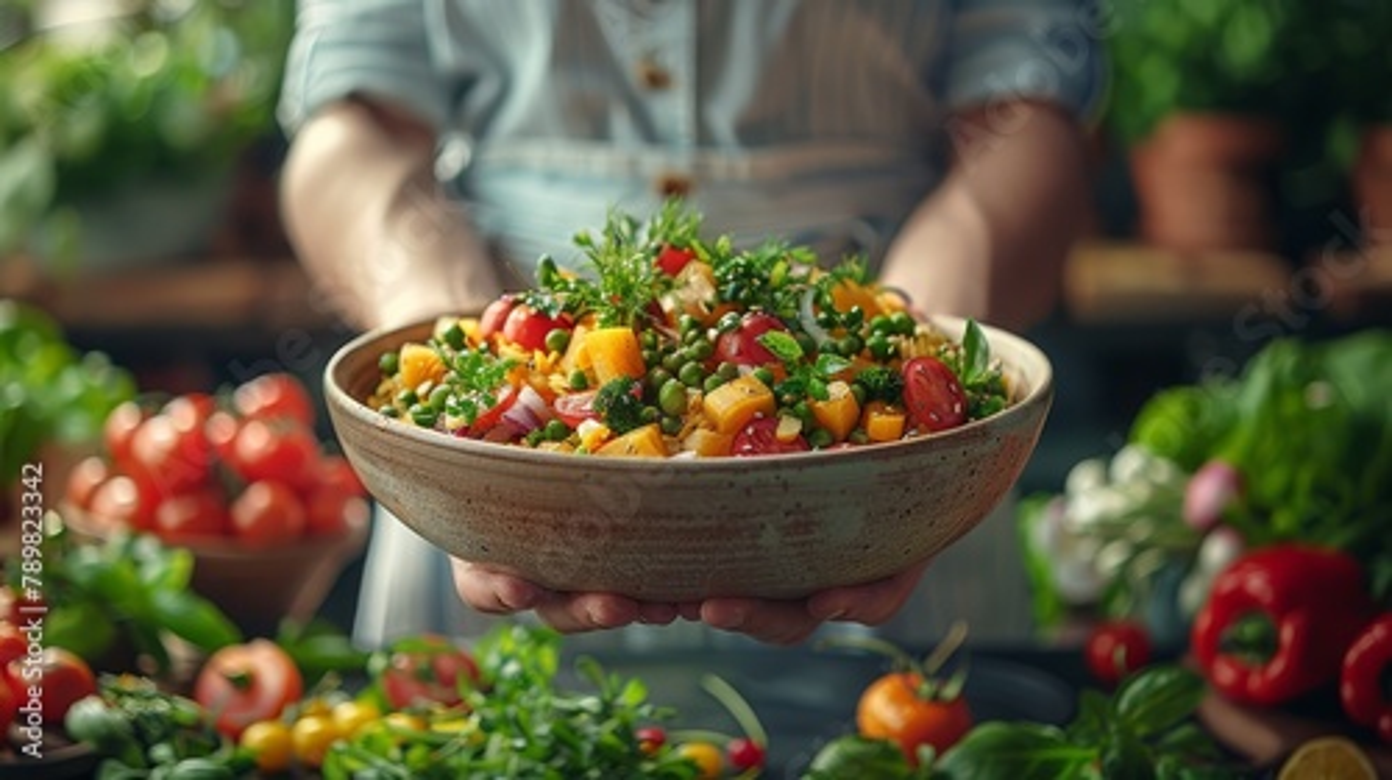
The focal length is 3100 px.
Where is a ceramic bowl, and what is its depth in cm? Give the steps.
Location: (689, 497)
Edges: (371, 491), (1000, 497)
Span in pixels = √((1000 − 371)² + (497 − 491)²) = 629 px
True span ≈ 23.0 cm
Distance from the camera = focal length × true span / span in pixels = 3100 × 23.0 / 629 = 113.4 cm
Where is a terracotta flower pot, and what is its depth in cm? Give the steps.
Location: (1206, 182)
Edges: (1140, 215), (1279, 151)
Span in pixels = √((1279 − 1140)² + (215 − 151)²) = 153 px
True span ≈ 11.7 cm
Distance from the camera = focal length × true span / span in pixels = 3100 × 11.7 / 153 = 237.1 cm
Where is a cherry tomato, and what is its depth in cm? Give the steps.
Location: (911, 714)
Edges: (858, 703), (970, 728)
Span in pixels = √((970 − 858)² + (728 − 703)²) = 115 px
True span ≈ 5.0 cm
Distance from the camera = focal length × true span / span in pixels = 3100 × 5.0 / 115 = 134.8 cm
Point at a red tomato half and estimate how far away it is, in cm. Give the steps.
Location: (249, 683)
Edges: (196, 700), (296, 667)
Span in pixels = √((296 − 196)² + (700 − 667)²) = 105 px
True span ≈ 4.6 cm
Distance from the camera = focal length × true span / span in pixels = 3100 × 4.6 / 105 = 135.8 cm
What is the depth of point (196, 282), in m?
2.434
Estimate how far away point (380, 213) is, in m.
1.536
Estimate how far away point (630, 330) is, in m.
1.179
